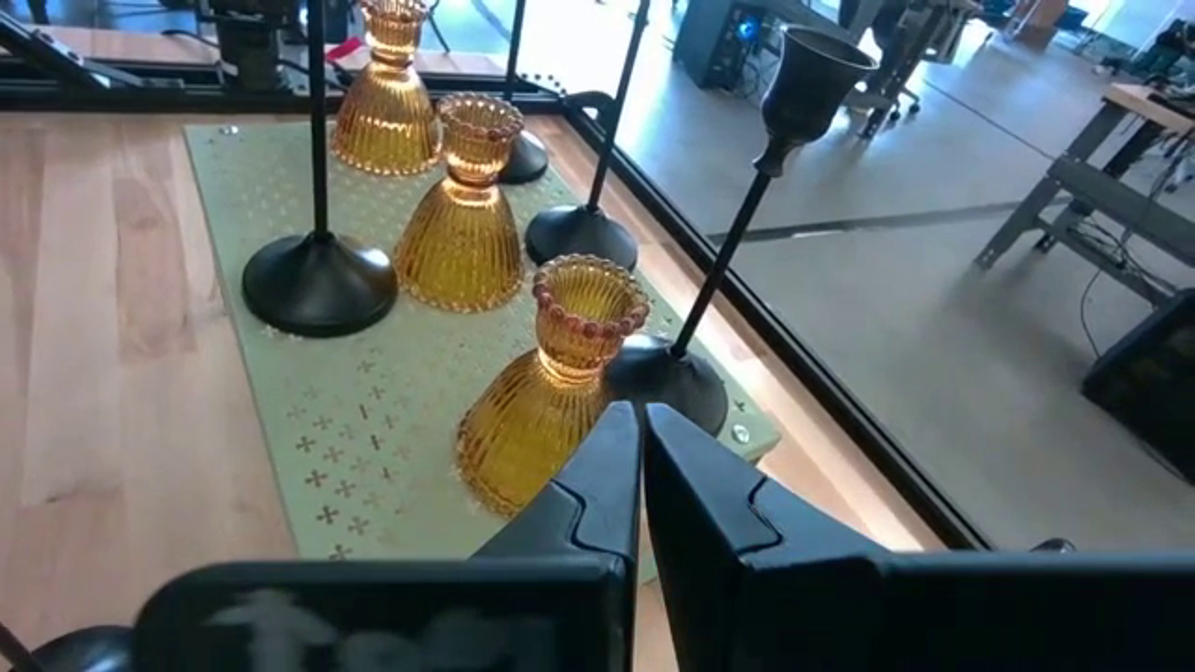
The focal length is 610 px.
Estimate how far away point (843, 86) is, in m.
0.185
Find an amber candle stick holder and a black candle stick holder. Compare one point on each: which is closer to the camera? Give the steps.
Amber candle stick holder: pixel (529, 420), depth ≈ 22.3 cm
Black candle stick holder: pixel (658, 372), depth ≈ 27.3 cm
Compare the depths: 22.3 < 27.3
Answer: amber candle stick holder
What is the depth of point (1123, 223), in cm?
222.9
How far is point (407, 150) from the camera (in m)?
0.379
